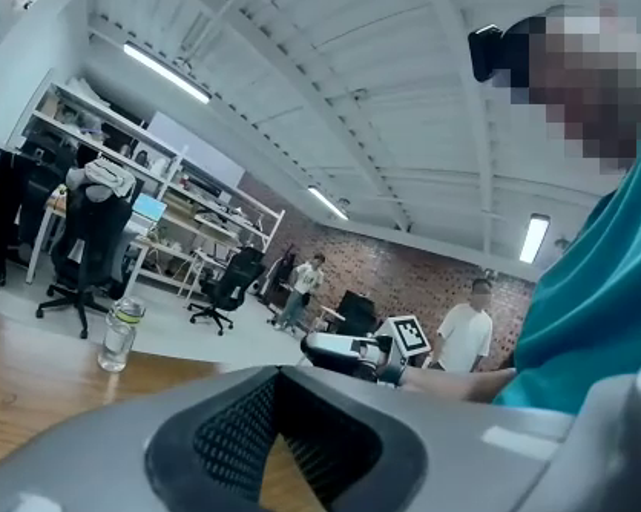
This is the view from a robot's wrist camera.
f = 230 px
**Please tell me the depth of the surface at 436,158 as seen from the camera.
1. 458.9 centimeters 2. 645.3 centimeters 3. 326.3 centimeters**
3

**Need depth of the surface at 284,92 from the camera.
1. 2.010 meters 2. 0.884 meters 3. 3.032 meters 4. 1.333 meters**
3

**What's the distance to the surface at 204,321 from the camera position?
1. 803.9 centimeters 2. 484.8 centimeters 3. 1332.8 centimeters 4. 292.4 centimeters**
4

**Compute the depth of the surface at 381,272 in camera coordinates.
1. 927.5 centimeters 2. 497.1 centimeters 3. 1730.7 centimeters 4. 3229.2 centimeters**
2

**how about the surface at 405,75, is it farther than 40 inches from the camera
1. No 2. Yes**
2

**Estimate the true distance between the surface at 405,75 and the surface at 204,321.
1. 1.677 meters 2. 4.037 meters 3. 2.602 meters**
2

